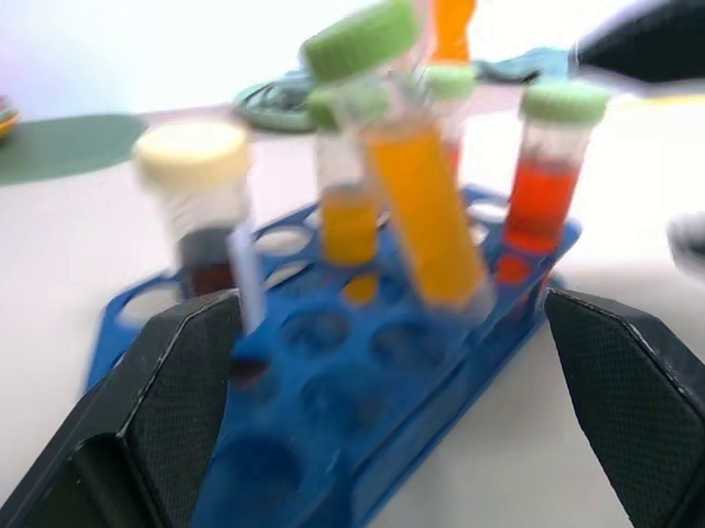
Give me the direct distance from point (655, 58) to point (518, 268). I need it in cm. No need to be exact. Write numbers in words. Ten centimetres.
Which is the closer of the two, point (518, 268) or point (655, 58)? Point (655, 58).
Can you tell how far point (300, 471) is from the camera (cm)? No need to be exact. Write numbers in words. Twelve centimetres.
So how much further back is point (328, 131) than point (672, 495), then (cm)? No need to be exact. Write numbers in words. Eleven centimetres.
Depth estimate for point (508, 277), please. I need it in cm. No need to be exact. Write numbers in words. Twenty-one centimetres.
Depth reading at point (507, 351) (cm)? No need to be exact. Write numbers in words. Twenty-two centimetres.
